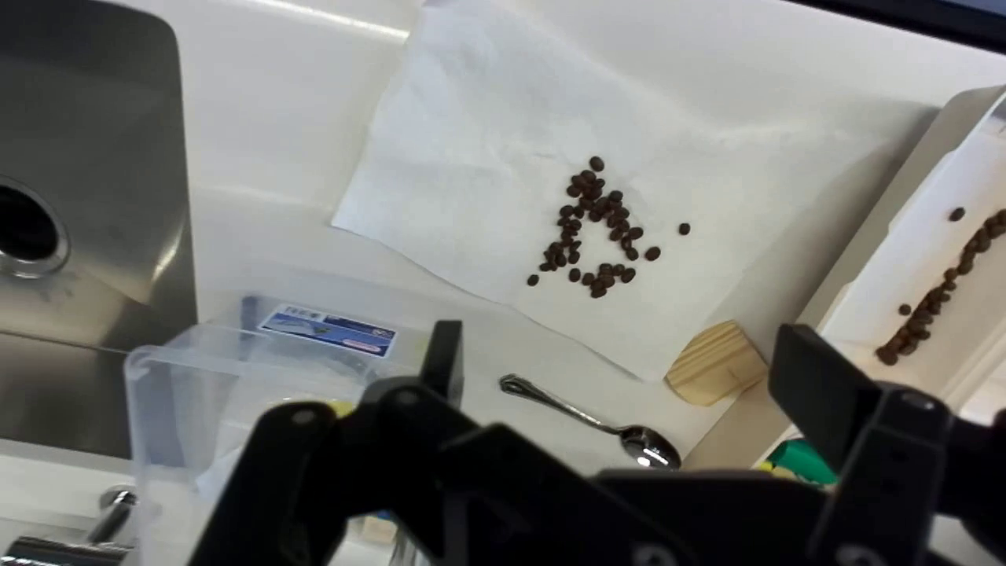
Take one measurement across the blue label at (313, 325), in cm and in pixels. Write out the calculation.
Physical span ≈ 9.1 cm
Endpoints: (267, 315), (391, 344)
Span in the image = √((391 − 267)² + (344 − 315)²) = 127 px
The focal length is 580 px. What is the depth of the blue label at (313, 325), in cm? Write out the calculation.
Depth = focal length × physical span / span in the image = 580 × 9.1 / 127 = 41.6 cm
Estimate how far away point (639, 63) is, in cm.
34.6
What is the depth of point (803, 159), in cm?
37.2
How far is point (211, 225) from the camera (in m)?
0.412
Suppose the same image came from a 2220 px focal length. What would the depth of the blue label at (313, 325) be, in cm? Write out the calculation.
Depth = focal length × physical span / span in the image = 2220 × 9.1 / 127 = 159.1 cm
